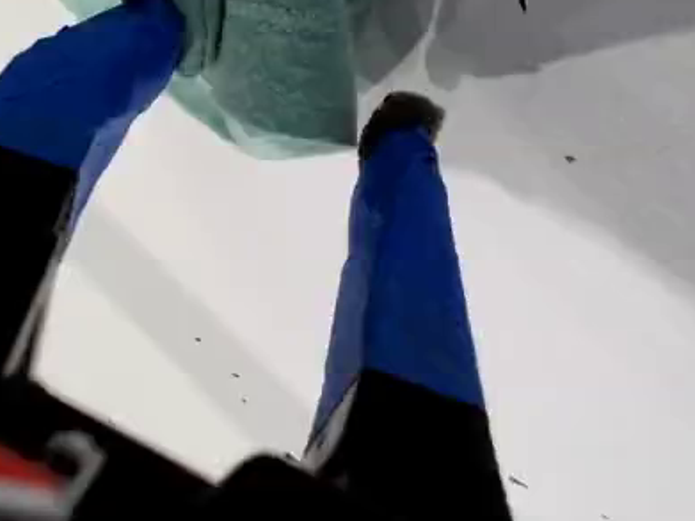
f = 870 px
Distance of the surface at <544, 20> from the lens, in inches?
around 5.0 inches
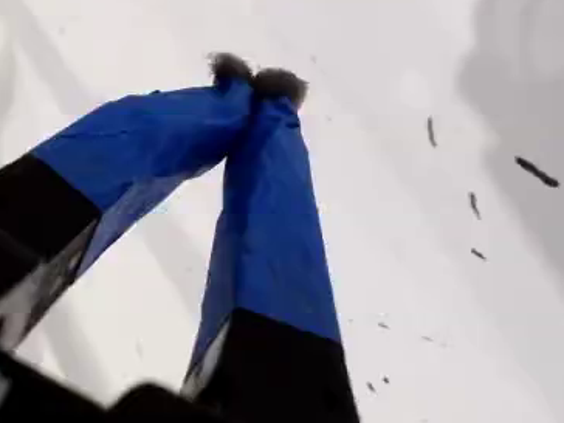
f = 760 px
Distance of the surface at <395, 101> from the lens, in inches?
around 10.5 inches
